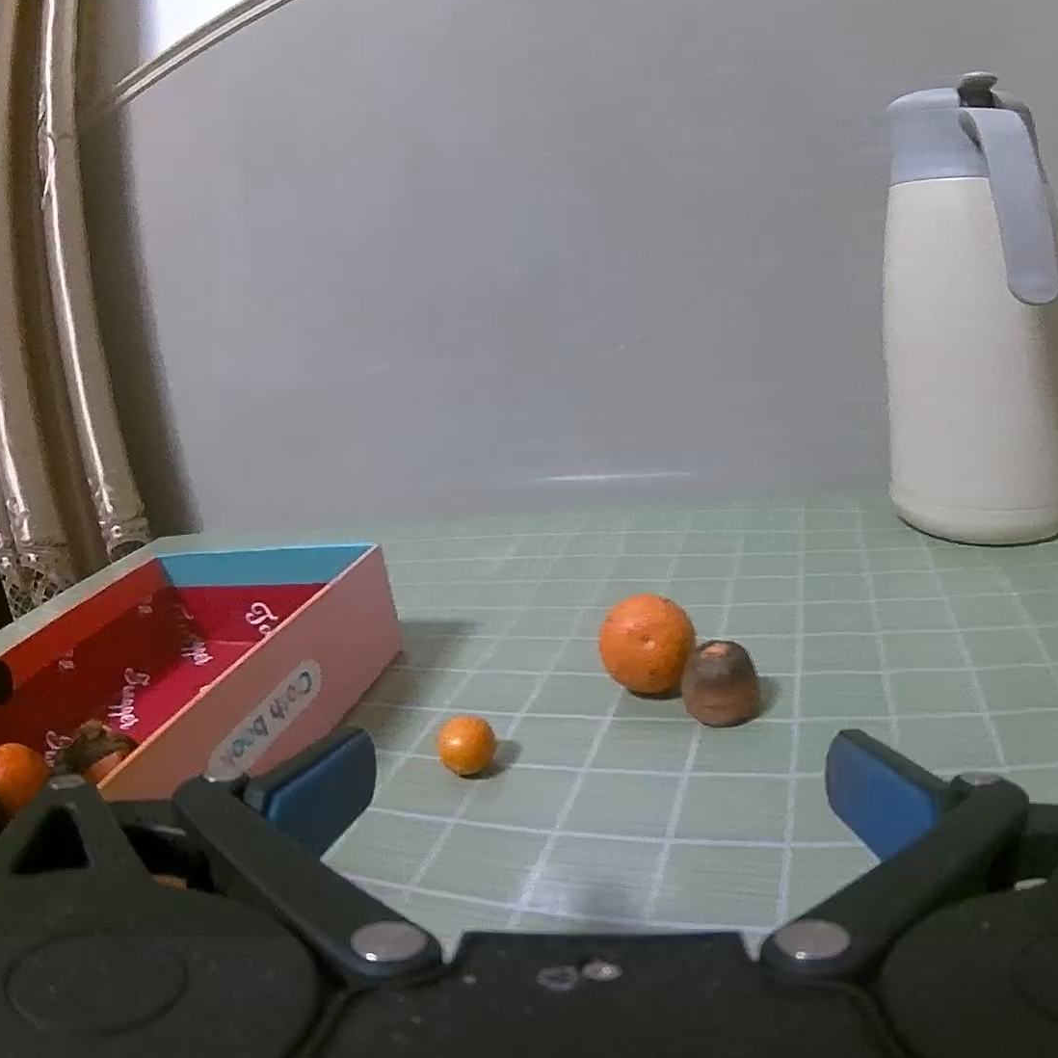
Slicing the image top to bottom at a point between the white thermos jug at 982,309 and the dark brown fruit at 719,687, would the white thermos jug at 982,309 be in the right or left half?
right
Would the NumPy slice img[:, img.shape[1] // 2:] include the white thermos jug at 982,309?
yes
